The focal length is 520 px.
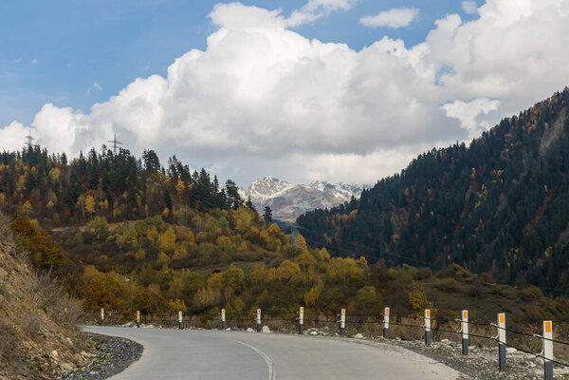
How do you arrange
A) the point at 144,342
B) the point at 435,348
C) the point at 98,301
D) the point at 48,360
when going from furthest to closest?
1. the point at 98,301
2. the point at 144,342
3. the point at 435,348
4. the point at 48,360

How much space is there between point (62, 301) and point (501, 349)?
587 inches

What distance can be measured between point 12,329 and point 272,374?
652 cm

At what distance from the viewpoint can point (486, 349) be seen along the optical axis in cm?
1789

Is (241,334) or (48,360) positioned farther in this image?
(241,334)

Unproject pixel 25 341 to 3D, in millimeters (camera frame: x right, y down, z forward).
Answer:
(-6557, 3824, 13023)

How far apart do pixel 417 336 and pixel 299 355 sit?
8.53m

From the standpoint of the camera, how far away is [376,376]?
1096cm

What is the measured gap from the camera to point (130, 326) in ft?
139

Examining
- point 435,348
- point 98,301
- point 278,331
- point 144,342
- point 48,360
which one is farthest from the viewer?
point 98,301

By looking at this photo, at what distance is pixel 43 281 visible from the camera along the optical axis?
19234mm

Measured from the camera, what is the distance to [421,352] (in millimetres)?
15828

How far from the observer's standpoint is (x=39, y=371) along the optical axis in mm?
11789

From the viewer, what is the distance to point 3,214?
21984mm

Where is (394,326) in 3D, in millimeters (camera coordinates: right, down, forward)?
(4923, 6117, 23156)

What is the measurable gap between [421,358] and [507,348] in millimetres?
6296

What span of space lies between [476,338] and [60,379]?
623 inches

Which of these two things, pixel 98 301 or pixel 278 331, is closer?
pixel 278 331

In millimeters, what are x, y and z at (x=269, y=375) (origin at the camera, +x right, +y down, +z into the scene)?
(-325, 4096, 11383)

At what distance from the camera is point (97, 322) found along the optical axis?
49.0m

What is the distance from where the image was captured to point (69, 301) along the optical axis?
19.5 meters

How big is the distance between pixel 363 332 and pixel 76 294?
58243 millimetres
